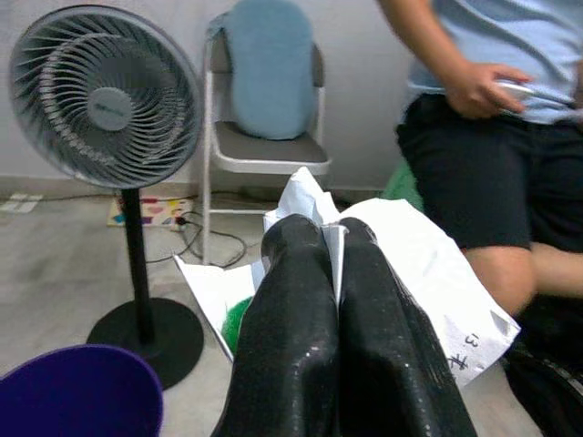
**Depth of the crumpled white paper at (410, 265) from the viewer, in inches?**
4.4 in

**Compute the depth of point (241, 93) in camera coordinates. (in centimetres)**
118.6 cm

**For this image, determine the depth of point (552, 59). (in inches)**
27.1 in

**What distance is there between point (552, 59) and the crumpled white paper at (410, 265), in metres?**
0.794 m

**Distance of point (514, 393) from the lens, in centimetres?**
103.0 cm

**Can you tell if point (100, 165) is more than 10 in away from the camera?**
yes

